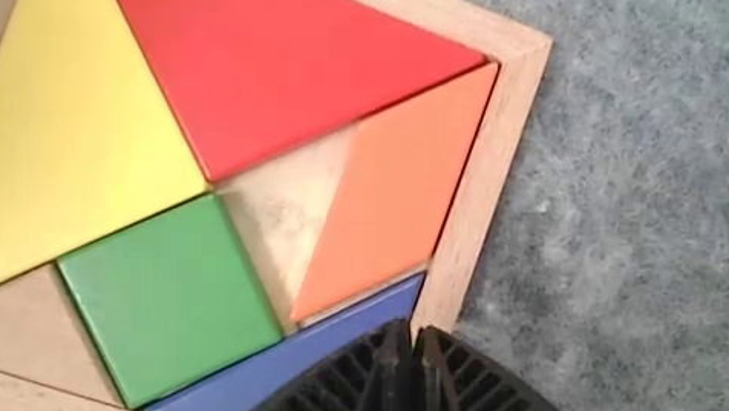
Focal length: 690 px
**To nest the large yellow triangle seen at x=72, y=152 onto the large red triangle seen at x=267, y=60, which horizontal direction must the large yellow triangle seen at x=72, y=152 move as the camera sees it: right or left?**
right

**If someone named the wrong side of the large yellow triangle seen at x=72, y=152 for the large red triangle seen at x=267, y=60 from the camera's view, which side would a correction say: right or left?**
right

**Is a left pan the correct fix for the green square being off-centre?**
yes

